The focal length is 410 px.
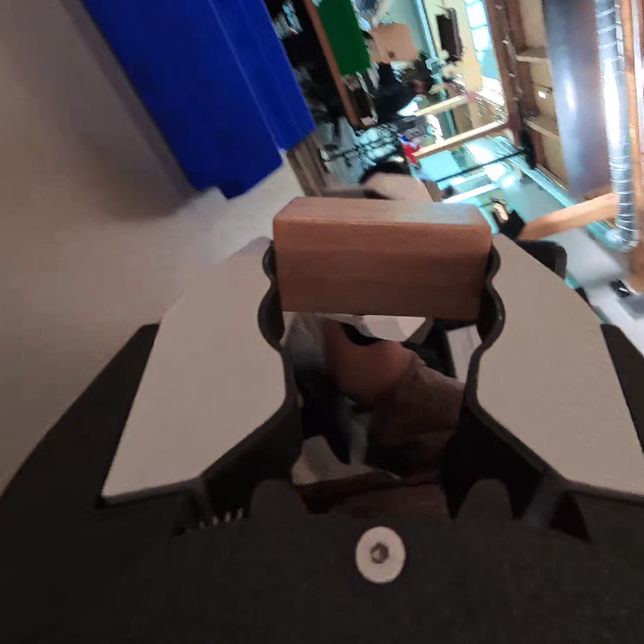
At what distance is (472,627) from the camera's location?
1.82 inches

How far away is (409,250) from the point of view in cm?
11.1

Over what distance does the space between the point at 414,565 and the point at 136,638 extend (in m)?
0.030

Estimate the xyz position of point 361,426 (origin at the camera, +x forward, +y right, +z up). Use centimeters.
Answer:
(60.8, 6.5, -14.0)

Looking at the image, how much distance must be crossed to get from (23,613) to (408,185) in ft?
0.608

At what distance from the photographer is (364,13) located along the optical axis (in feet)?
9.883

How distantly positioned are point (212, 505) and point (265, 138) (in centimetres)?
36.7

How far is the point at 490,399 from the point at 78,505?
6.4 centimetres

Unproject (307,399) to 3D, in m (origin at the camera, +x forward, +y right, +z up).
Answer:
(0.582, -0.010, -0.095)

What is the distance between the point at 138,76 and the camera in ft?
1.223

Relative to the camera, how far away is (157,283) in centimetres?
34.9

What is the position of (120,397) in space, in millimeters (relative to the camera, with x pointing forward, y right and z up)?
(82, -34, -12)

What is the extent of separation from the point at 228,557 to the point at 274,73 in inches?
23.11

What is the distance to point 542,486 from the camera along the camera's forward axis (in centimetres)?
6.2

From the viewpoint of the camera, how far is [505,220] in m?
2.515

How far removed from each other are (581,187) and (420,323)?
5.064 meters

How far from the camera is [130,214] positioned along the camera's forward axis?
34.1 cm

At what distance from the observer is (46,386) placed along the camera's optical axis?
25.4cm
